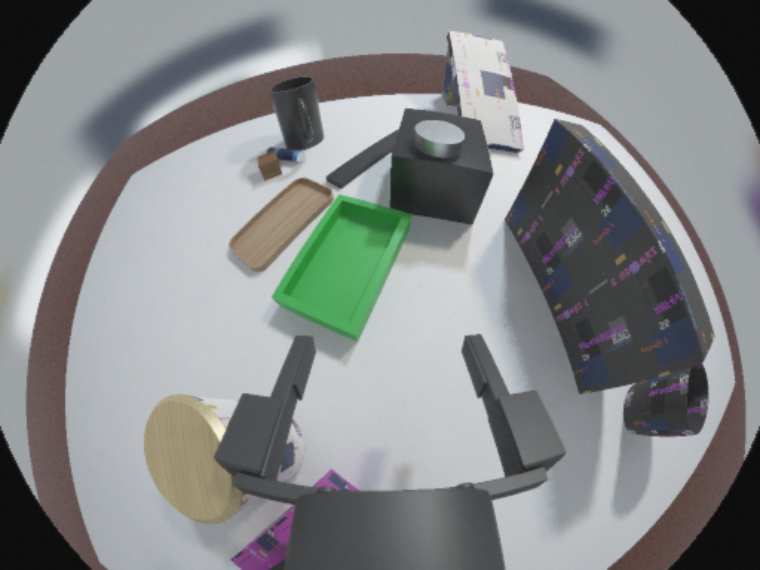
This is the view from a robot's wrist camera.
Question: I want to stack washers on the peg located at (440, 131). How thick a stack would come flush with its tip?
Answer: ~1.6 cm.

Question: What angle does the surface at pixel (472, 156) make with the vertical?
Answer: ~90°.

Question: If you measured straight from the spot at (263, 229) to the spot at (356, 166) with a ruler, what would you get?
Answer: ~14.4 cm.

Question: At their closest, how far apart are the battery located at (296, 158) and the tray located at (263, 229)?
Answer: ~4.4 cm.

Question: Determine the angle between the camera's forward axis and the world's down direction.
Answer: ~26°.

